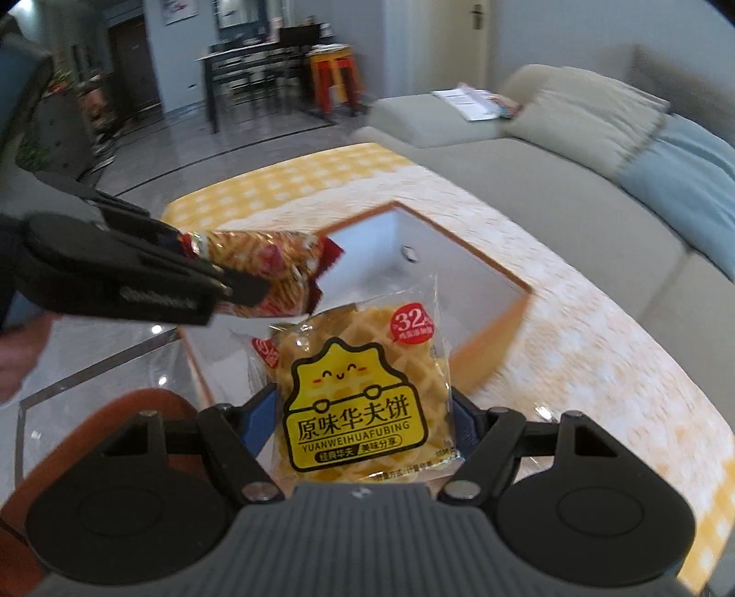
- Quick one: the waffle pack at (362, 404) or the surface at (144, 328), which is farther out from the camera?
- The surface at (144, 328) is the farther one.
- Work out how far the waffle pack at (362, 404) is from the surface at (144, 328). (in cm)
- They're about 113.7 cm apart.
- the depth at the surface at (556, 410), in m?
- Its depth is about 0.339 m.
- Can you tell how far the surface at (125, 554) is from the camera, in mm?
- Maybe 33 mm.
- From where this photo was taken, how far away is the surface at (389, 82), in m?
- Maybe 2.119 m.
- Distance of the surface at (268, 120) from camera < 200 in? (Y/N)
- Y
